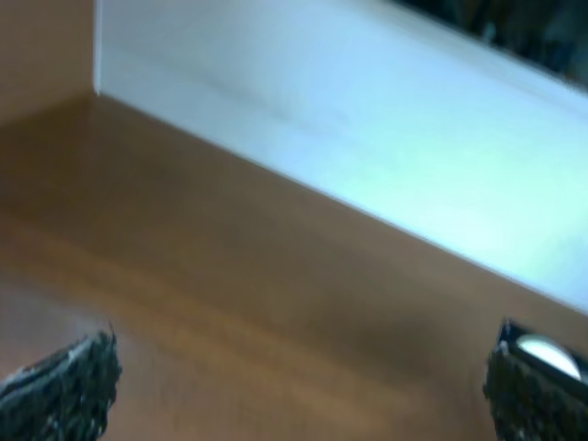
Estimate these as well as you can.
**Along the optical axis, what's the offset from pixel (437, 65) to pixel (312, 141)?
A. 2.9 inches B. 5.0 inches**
B.

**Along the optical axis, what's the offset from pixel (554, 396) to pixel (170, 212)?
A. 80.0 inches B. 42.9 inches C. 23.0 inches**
C.

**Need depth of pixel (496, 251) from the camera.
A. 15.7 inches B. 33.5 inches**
B.

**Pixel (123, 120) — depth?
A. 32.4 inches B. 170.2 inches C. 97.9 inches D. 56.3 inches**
A.

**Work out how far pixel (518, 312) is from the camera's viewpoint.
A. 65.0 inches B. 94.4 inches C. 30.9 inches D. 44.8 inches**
C.

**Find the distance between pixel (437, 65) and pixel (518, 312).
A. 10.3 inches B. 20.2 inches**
B.

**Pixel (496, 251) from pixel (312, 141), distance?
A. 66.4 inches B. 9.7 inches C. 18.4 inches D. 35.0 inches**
C.

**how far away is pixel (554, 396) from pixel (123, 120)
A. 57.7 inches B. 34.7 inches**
B.

